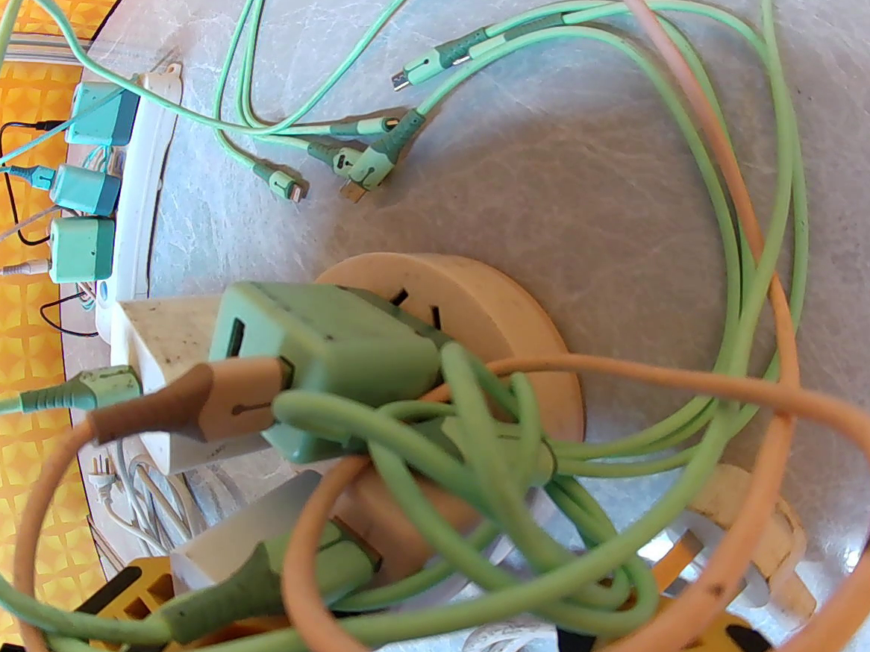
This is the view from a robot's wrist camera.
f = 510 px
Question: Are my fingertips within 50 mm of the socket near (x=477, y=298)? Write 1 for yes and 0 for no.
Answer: 0

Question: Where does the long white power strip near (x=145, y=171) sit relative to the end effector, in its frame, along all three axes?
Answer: 188 mm to the left, 54 mm up and 229 mm forward

